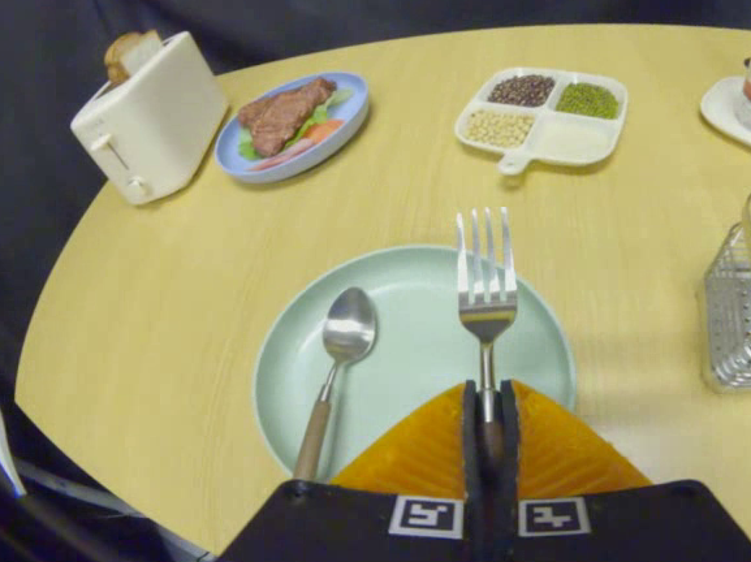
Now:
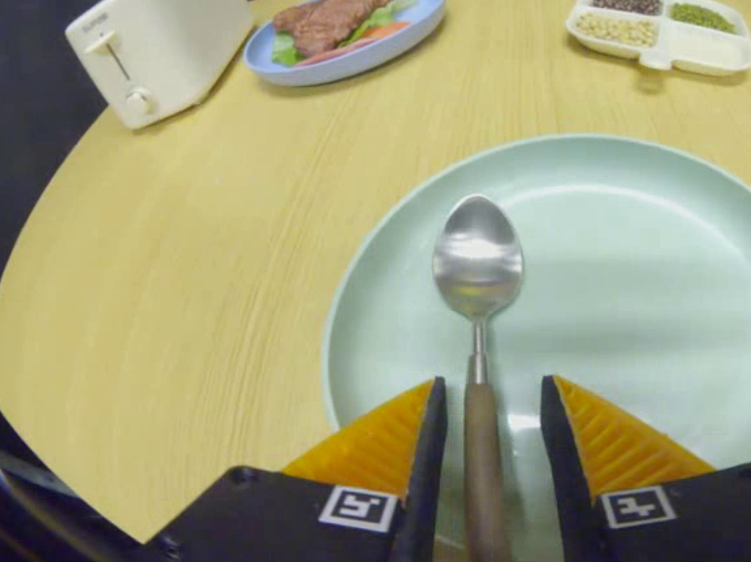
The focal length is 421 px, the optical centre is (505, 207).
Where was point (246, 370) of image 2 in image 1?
[221, 388]
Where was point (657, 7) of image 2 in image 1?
[547, 93]
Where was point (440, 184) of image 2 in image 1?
[327, 280]
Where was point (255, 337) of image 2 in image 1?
[227, 368]
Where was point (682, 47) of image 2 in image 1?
[551, 140]
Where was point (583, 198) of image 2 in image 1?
[422, 288]
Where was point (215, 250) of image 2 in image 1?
[202, 310]
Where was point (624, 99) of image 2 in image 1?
[487, 197]
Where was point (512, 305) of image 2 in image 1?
[364, 359]
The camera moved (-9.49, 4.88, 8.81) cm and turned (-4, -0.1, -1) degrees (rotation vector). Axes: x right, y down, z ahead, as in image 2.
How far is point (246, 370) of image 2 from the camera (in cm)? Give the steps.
Match in image 1: (221, 388)
Lens distortion: too large to triangulate
Estimated depth ~ 15.4 cm
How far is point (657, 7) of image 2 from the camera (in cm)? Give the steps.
Match in image 1: (547, 93)
Lens distortion: too large to triangulate
Estimated depth ~ 34.0 cm
